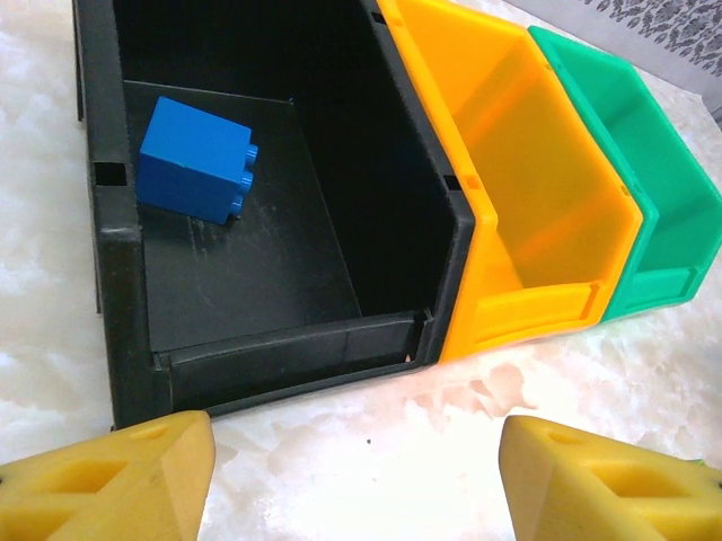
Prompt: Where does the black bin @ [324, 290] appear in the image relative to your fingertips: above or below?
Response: Above.

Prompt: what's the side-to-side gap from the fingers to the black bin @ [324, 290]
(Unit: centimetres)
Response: Left by 1.5 cm.

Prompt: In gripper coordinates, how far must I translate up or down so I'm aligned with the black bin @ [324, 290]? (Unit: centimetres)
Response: Down by 2.7 cm.

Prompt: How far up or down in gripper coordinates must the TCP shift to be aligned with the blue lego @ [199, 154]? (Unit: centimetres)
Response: Up by 3.8 cm.

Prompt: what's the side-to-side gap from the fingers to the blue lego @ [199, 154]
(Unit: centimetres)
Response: Left by 6.2 cm.

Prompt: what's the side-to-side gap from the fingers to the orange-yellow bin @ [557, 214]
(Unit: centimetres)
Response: Right by 11.5 cm.

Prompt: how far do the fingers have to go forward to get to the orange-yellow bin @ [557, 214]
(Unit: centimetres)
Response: 17.5 cm.

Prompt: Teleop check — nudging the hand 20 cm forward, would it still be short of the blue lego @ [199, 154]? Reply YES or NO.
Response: NO.

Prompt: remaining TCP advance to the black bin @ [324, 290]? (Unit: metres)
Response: 0.116 m.

